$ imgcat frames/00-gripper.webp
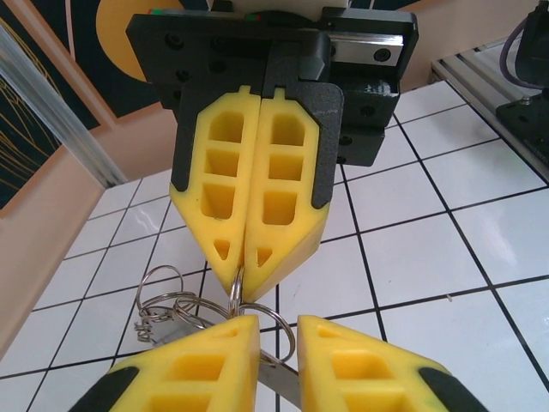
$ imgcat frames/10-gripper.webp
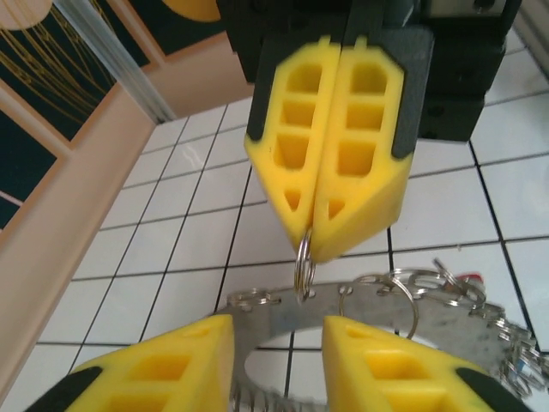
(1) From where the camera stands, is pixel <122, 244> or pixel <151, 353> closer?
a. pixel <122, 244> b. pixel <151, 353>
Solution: b. pixel <151, 353>
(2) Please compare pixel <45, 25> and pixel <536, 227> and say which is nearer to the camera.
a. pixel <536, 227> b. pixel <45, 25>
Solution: a. pixel <536, 227>
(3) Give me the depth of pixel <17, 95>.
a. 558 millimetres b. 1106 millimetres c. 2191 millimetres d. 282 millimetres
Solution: a. 558 millimetres
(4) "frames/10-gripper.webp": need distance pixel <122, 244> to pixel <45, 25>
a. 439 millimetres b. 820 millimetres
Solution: a. 439 millimetres
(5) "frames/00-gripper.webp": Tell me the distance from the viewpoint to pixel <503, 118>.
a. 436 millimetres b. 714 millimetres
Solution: a. 436 millimetres
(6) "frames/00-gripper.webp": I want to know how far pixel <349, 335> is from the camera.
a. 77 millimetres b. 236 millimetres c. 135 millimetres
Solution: a. 77 millimetres
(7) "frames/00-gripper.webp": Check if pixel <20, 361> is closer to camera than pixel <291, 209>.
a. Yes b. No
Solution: b. No
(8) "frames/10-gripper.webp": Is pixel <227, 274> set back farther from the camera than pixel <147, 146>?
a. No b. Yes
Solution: a. No
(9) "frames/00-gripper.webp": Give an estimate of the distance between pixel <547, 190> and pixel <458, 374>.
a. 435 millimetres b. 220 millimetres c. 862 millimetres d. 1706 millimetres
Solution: b. 220 millimetres
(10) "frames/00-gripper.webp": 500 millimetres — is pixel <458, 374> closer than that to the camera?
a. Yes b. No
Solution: a. Yes
